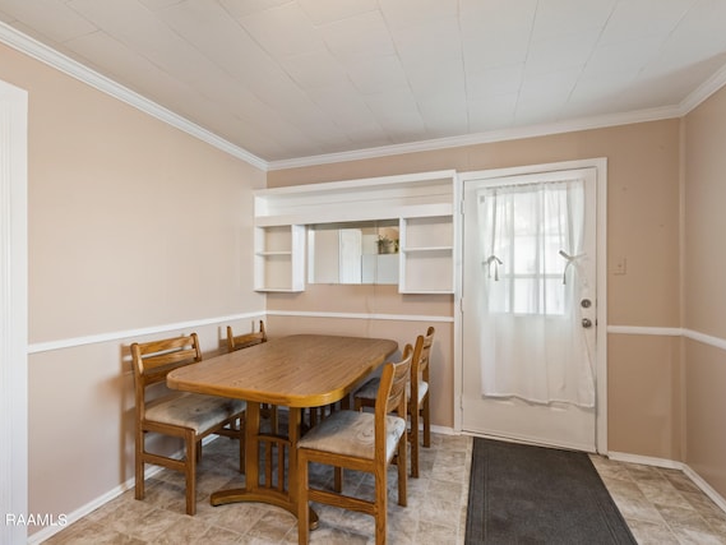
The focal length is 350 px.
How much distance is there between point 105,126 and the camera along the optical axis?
2071 millimetres

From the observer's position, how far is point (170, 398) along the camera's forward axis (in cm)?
226

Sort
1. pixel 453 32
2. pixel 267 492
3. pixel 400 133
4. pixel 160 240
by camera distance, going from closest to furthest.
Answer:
pixel 453 32 < pixel 267 492 < pixel 160 240 < pixel 400 133

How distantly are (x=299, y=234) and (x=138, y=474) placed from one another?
84.4 inches

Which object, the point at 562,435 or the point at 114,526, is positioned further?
the point at 562,435

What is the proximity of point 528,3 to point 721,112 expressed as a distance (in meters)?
1.50

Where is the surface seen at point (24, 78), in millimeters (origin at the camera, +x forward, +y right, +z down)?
(1713, -1641, -941)

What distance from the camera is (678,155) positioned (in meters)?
2.41

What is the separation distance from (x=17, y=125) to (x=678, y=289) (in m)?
3.95

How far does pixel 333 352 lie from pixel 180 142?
6.17ft

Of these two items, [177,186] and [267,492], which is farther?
[177,186]

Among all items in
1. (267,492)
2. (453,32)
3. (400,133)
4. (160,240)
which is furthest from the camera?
(400,133)

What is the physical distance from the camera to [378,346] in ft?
8.48

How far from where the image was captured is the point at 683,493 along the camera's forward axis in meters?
2.13

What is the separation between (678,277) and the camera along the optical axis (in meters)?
2.42

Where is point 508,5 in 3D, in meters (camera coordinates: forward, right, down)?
(1.48, 0.61, -1.12)

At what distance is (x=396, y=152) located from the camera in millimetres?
3133

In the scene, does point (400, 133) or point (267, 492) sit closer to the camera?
point (267, 492)

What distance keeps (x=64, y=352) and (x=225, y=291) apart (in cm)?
125

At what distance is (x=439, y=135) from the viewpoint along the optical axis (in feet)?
9.54

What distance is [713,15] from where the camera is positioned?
61.3 inches

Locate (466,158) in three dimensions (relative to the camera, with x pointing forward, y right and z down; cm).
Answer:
(293, 86, -94)

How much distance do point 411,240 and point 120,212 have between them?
212cm
